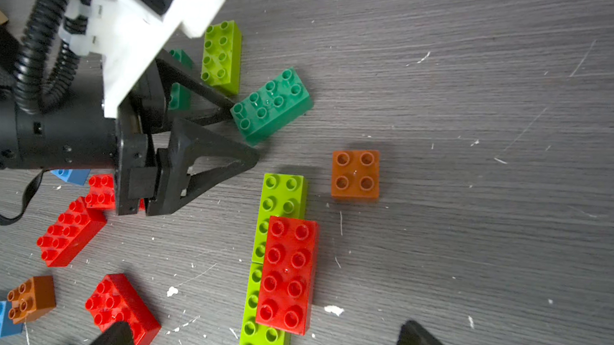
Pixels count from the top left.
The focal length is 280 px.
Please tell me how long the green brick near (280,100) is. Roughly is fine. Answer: 62 mm
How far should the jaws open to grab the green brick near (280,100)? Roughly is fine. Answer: 35 mm
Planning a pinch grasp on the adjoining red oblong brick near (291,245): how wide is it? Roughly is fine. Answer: 33 mm
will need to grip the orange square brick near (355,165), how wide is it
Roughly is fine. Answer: 31 mm
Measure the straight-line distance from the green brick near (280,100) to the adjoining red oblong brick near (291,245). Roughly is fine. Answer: 109 mm
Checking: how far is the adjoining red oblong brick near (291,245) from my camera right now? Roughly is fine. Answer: 182 mm
